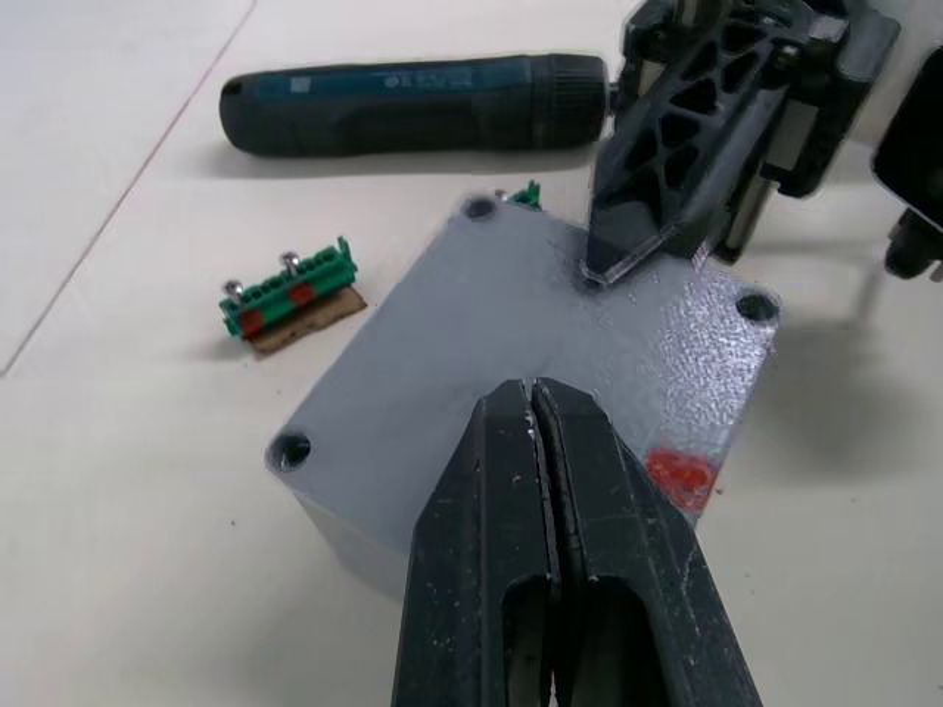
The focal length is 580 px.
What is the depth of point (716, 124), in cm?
11.8
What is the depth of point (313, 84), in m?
0.251
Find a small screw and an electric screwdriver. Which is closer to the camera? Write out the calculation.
Small screw: pixel (233, 287), depth ~ 19.1 cm
Electric screwdriver: pixel (541, 102), depth ~ 25.2 cm
Depths: 19.1 < 25.2
Closer: small screw
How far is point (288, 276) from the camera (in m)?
0.196
